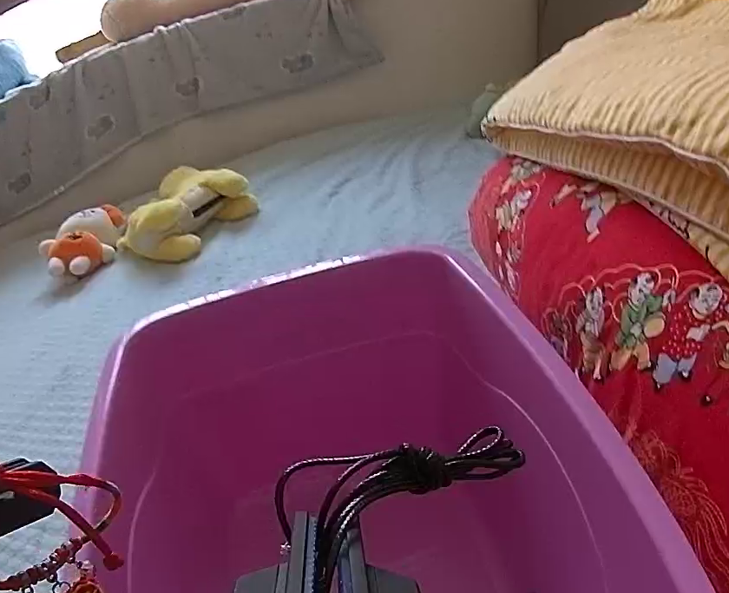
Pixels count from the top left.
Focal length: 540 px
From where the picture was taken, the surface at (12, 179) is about 47 in away.
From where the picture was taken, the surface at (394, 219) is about 34 in away.
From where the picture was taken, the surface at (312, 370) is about 16 in away.
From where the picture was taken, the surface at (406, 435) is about 18 in away.
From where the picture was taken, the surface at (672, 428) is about 10 in away.
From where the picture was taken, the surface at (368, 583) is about 4 in away.
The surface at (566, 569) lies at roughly 10 in from the camera.
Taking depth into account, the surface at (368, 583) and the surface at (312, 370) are 12 in apart.
